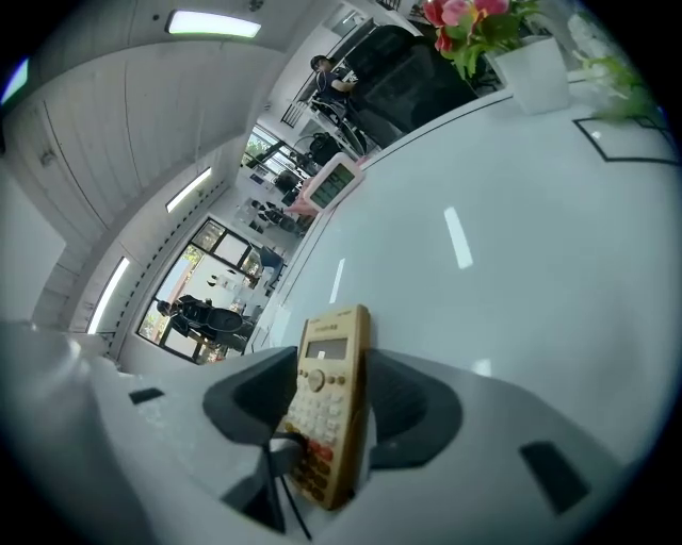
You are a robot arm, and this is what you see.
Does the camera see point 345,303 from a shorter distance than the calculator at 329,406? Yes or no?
No.
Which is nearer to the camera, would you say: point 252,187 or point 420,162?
The closer one is point 420,162.
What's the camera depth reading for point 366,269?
About 0.166 m.
